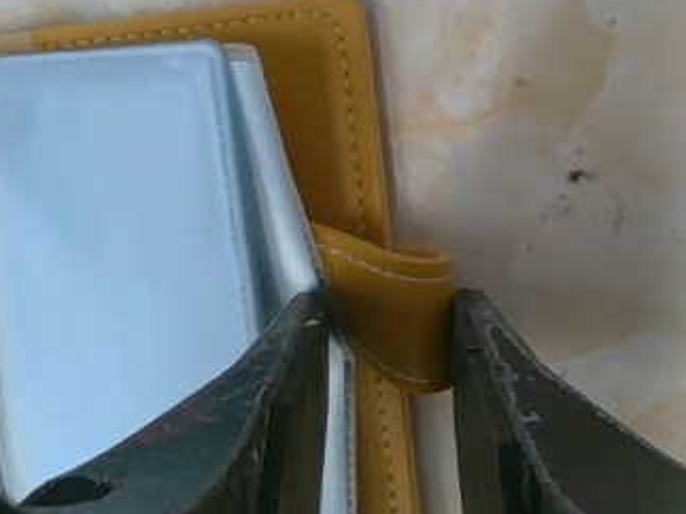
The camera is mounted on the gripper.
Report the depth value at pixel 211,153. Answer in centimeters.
14.5
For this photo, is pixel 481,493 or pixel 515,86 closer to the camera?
pixel 481,493
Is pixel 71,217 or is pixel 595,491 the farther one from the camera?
pixel 71,217
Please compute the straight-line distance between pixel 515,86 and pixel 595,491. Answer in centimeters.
8.1
